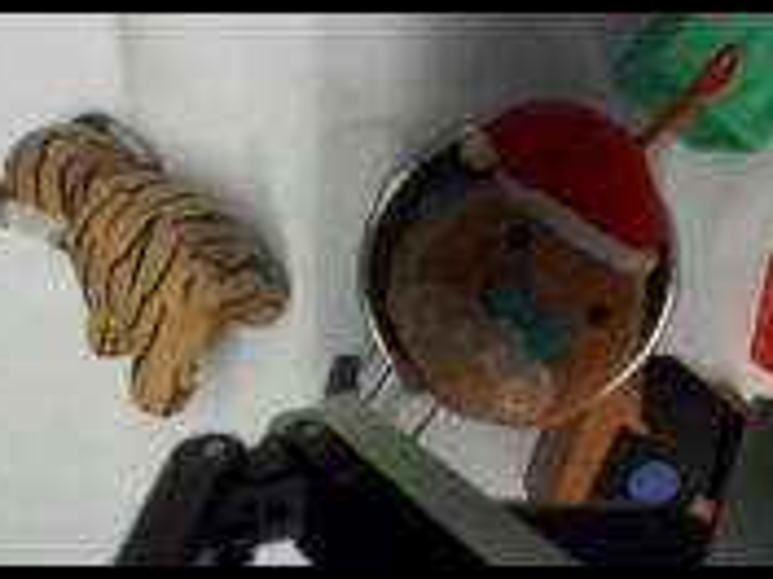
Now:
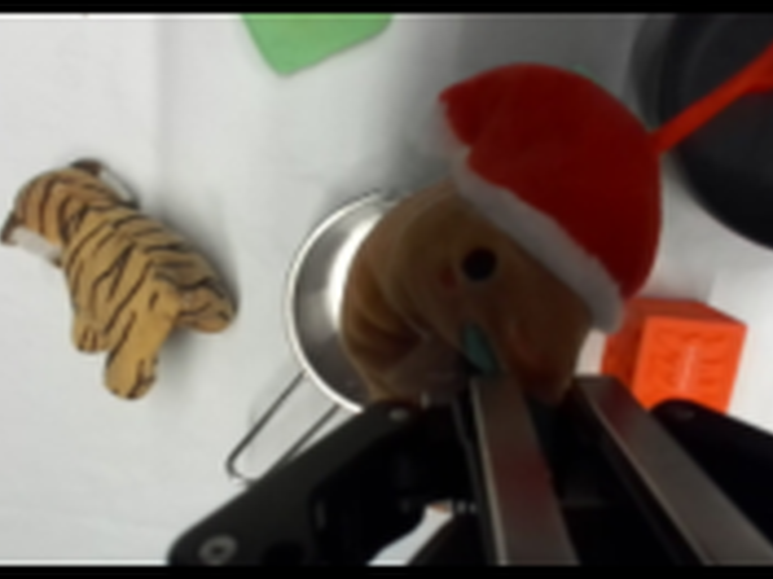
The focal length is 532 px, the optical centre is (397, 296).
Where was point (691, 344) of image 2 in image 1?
out of view
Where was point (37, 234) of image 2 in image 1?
[33, 209]
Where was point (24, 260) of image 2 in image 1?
[21, 243]
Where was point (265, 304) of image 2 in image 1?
[322, 288]
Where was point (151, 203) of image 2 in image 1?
[174, 166]
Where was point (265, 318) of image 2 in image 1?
[323, 304]
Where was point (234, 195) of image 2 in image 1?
[279, 150]
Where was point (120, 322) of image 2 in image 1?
[147, 318]
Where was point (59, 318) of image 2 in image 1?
[71, 314]
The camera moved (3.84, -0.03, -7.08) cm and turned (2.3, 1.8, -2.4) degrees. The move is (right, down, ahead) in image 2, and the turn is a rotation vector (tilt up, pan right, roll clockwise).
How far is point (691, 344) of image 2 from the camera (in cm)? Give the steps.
Same point in image 1: out of view, so can't triangulate
Depth by eye ~ 29.3 cm
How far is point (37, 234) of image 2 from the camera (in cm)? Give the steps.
Same point in image 1: (33, 209)
Lens distortion: small
Corrected for the turn = (33, 209) rotated by (-2.3, -1.8, 2.4) degrees = (14, 213)
Disparity in x = 14 - 37 = -23 px
Pixels from centre = 14 - 397 = -383 px
Depth = (focal length * move right - pixels from centre * move ahead) / disparity = (532 * 3.84 - (-383) * (-7.08)) / (-23) = (2042.88 - 2711.64) / (-23) = -668.76 / (-23) = 29.1 cm
